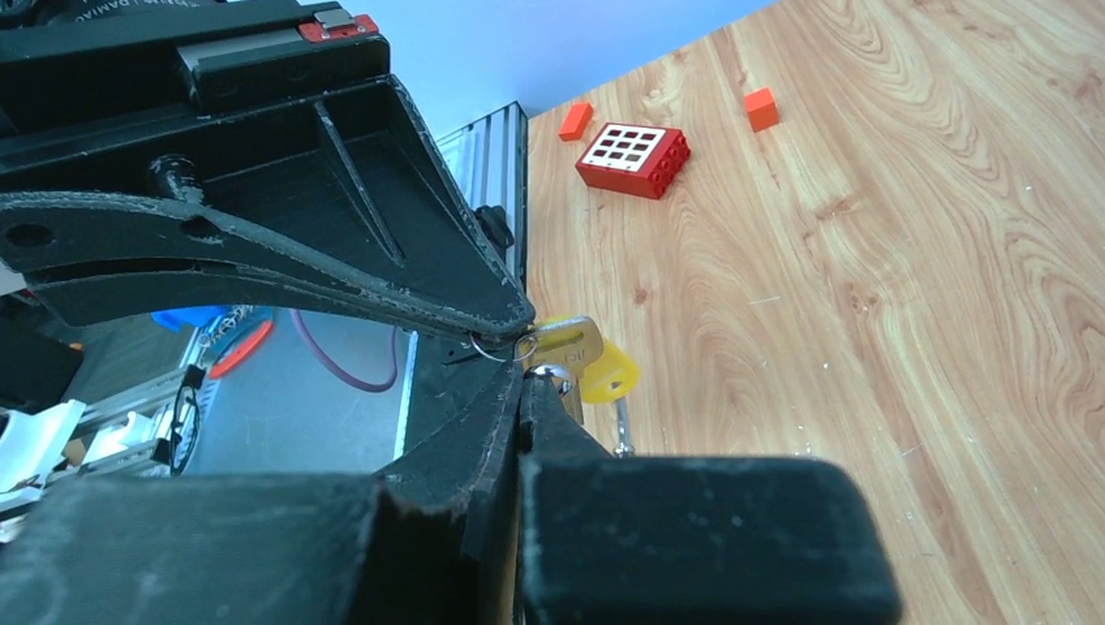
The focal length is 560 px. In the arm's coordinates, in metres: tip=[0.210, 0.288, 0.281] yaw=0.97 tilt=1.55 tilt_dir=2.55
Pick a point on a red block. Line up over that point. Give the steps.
Red block: pixel (635, 156)
Spot straight below the gripper: (732, 584)
Error right in the picture ≈ -0.011 m
Error up in the picture ≈ 0.378 m
Picture right, in the arm's axes = (cos(yaw), sin(yaw)) = (cos(0.97), sin(0.97)) = (0.565, 0.825)
Picture up, in the arm's axes = (-sin(yaw), cos(yaw)) = (-0.825, 0.565)
Move = error right · picture right + error up · picture up = -0.011 · (0.565, 0.825) + 0.378 · (-0.825, 0.565) = (-0.318, 0.204) m
New position = tip + move = (0.210, 0.288) + (-0.318, 0.204) = (-0.108, 0.492) m
Distance to move = √((-0.318)² + 0.204²) = 0.378 m
Lined up to begin with (within 0.02 m)? 0.378 ≥ 0.02, so no
